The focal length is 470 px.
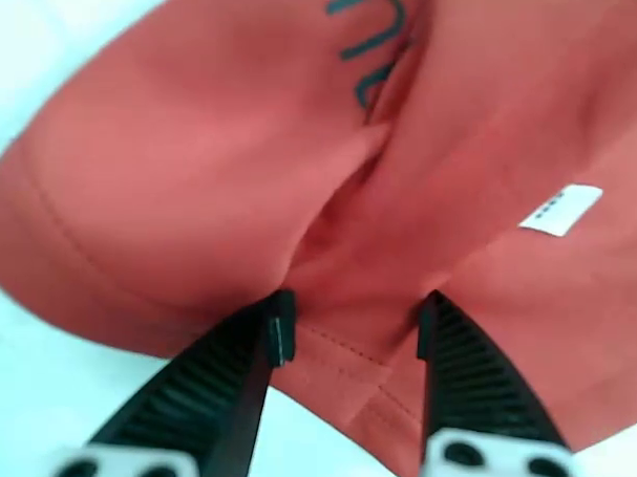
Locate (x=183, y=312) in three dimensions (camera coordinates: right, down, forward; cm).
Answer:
(-3.7, 2.0, 12.8)

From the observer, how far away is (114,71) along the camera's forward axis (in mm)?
97

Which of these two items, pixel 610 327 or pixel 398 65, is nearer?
pixel 398 65

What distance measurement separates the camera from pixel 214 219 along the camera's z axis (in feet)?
0.38

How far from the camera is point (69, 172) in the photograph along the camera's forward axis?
10.6cm

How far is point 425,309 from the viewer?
122mm

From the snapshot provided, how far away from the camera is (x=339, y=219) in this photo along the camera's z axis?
0.13 metres

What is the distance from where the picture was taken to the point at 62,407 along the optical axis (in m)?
0.14

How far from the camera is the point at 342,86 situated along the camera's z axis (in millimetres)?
110

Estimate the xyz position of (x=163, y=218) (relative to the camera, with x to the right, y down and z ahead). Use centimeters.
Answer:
(-3.7, -0.5, 11.4)

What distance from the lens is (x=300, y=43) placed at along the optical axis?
0.334ft

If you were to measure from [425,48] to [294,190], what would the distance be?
0.04 meters

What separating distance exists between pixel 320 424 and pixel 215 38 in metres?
0.11

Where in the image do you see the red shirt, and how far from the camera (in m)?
(327, 166), 0.114 m

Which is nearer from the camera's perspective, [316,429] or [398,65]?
[398,65]

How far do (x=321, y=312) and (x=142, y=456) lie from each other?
0.07 metres

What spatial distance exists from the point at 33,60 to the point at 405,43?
0.257ft
